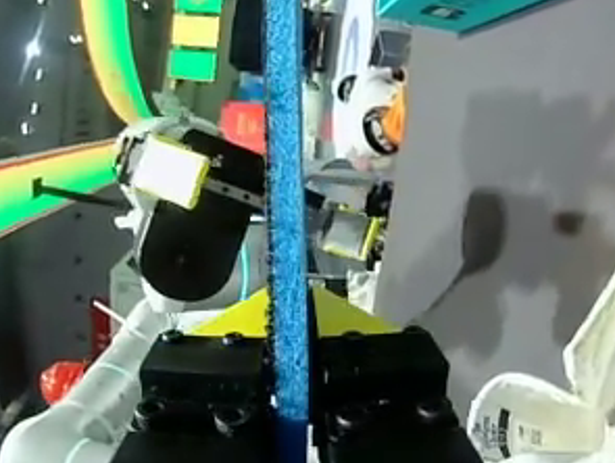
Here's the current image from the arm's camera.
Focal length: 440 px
depth to the point at (347, 439) ... 0.075 meters.
deeper of the point at (124, 286) and the point at (468, 261) ... The point at (124, 286).
camera-to-point at (588, 153) distance ... 0.337 meters.
the point at (430, 432) depth estimate ... 0.075 meters.
farther of the point at (522, 324) and the point at (138, 63) ... The point at (138, 63).
d(the point at (522, 324), the point at (430, 432)) ... 0.416 meters.
straight-line distance the point at (468, 261) to the point at (138, 63) ... 8.134 meters.
